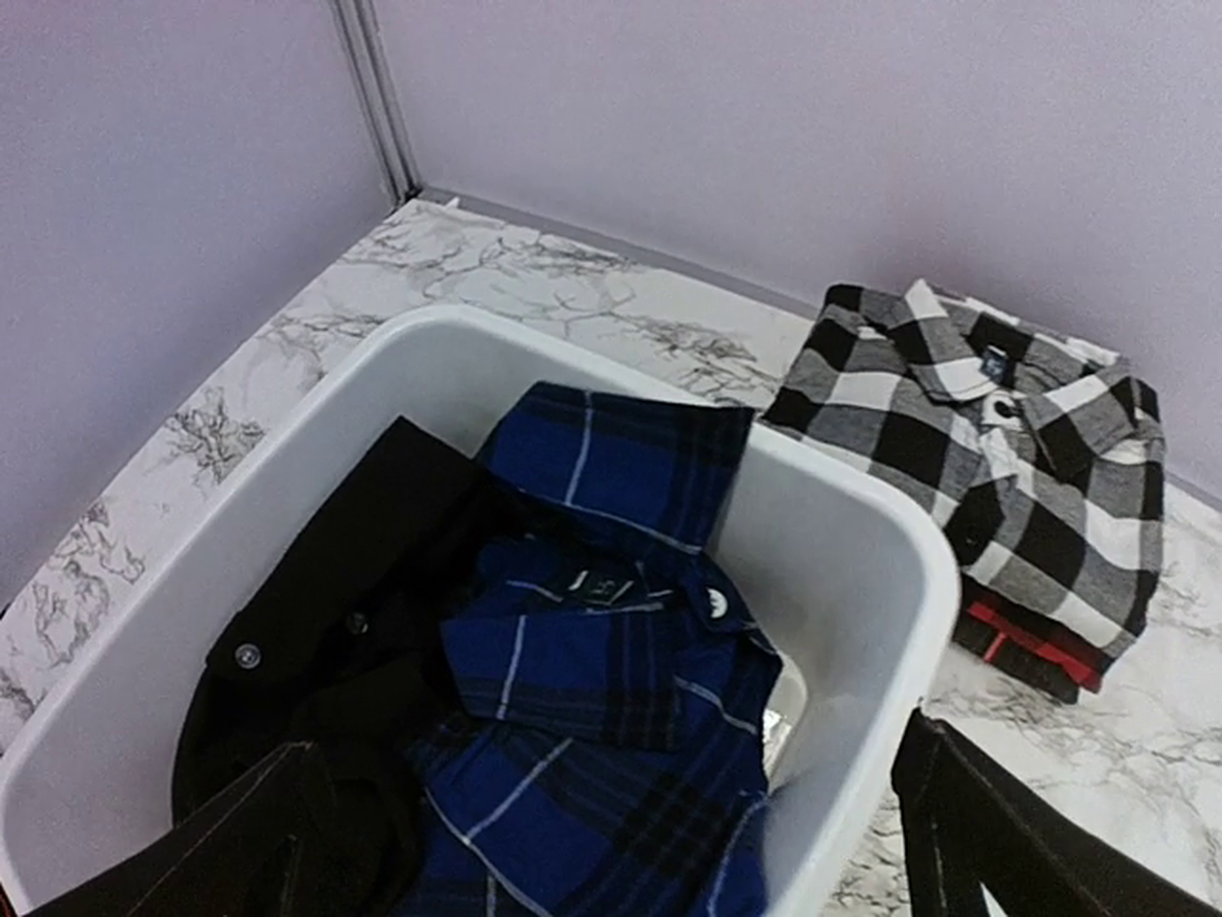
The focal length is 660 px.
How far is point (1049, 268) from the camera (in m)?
0.376
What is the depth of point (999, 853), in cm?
6.1
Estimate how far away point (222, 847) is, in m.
0.061
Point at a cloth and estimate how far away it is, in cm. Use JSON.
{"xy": [604, 788], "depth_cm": 22.4}
